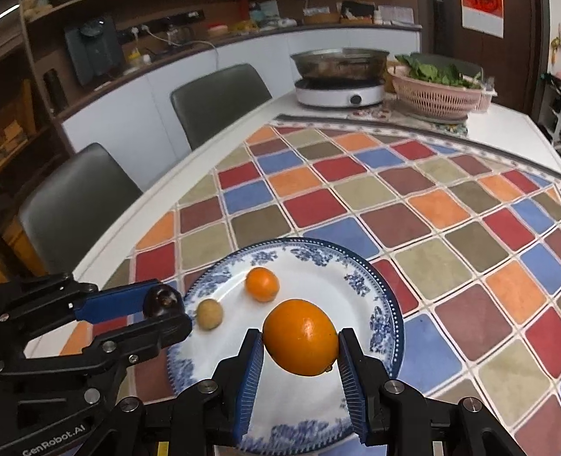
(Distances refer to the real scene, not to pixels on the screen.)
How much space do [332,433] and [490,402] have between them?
14.0 cm

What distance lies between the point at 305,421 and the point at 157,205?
0.418m

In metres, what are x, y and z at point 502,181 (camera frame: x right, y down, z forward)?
(0.373, -0.096, 0.341)

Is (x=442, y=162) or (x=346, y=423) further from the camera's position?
(x=442, y=162)

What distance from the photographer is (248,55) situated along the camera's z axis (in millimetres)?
1307

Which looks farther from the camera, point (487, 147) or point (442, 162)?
point (487, 147)

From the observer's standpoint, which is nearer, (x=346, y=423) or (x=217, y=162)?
(x=346, y=423)

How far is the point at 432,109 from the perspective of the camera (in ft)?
1.607

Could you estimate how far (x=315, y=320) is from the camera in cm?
10.6

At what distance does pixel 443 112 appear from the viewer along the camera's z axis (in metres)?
0.483

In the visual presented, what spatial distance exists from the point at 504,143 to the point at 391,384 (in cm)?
66.4

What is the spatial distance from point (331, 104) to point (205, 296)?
0.544 m

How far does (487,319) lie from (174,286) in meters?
0.347

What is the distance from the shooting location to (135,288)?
0.471 feet

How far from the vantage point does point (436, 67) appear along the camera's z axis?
56.4 cm

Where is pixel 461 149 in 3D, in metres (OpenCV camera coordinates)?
(0.348, -0.167, 0.426)

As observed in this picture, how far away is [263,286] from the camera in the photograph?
246 mm

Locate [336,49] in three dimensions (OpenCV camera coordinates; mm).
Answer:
(158, -556, 683)

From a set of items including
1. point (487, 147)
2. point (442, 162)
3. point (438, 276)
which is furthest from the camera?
point (487, 147)

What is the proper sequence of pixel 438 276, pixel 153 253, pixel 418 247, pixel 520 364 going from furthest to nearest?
pixel 153 253
pixel 418 247
pixel 438 276
pixel 520 364

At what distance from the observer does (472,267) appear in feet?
0.783

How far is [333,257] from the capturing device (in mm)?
271

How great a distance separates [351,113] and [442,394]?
0.613 meters
